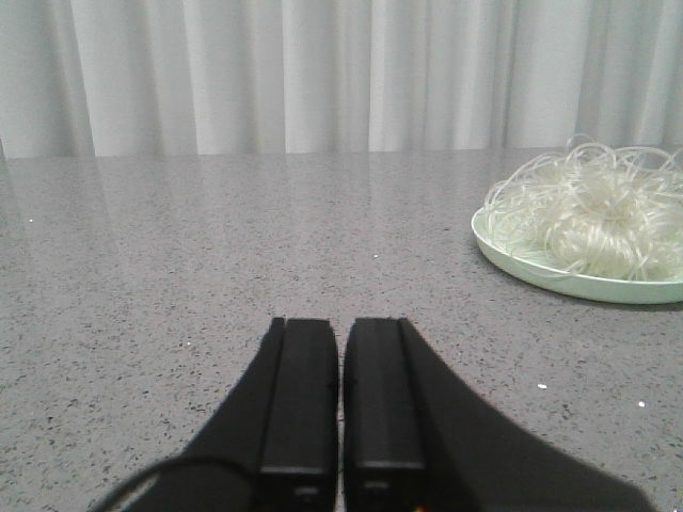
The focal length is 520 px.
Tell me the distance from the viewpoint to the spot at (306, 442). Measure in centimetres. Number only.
8

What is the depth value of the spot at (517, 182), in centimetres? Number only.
45

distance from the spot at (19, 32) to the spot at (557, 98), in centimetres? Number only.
77

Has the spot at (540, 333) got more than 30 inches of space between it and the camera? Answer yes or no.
No

